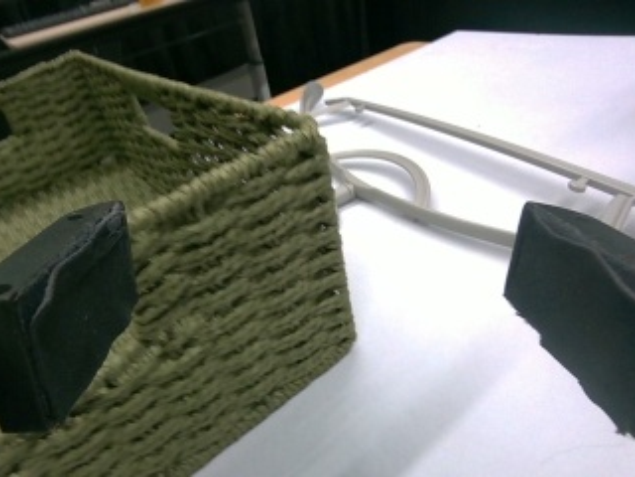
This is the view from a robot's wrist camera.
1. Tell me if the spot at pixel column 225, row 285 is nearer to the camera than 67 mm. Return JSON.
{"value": false}
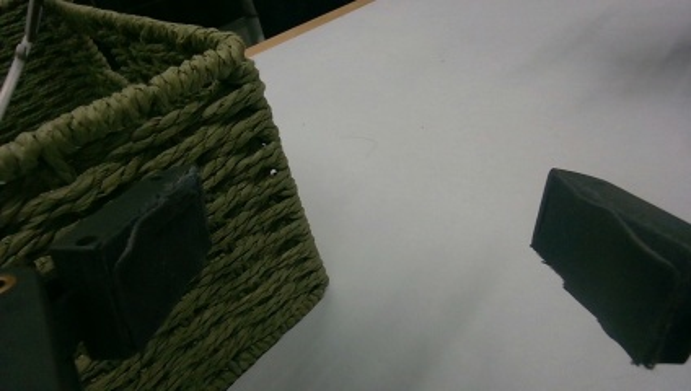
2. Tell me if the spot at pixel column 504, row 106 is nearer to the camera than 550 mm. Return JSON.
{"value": true}
